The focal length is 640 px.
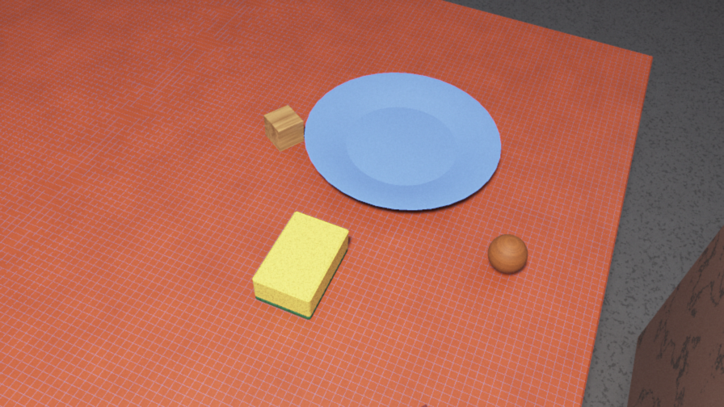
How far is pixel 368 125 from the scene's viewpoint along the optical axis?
844 mm

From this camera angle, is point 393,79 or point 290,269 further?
point 393,79

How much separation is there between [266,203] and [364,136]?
0.539 ft

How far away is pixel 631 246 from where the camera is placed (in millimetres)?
1650

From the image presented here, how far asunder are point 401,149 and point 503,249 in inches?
8.14

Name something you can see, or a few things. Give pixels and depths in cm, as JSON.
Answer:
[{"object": "sponge", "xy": [300, 265], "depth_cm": 65.5}, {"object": "cube", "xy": [284, 127], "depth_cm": 78.8}, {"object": "ball", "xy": [507, 253], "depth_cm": 67.5}, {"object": "plate", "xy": [402, 140], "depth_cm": 82.8}]

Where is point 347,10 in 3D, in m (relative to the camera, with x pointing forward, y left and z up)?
(1.022, 0.023, 0.308)

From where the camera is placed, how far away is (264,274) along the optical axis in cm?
64.5

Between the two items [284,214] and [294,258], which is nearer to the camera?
[294,258]

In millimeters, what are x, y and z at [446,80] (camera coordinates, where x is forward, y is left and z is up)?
(918, -121, 176)

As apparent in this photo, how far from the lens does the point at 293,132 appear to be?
0.801 metres

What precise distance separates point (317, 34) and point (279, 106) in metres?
0.173

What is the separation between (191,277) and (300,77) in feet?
1.165

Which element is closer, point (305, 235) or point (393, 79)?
point (305, 235)

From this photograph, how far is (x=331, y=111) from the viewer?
2.766 ft

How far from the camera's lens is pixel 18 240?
2.317 feet

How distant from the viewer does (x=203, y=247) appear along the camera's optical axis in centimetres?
71.1

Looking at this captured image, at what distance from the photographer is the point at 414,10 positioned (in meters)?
1.029
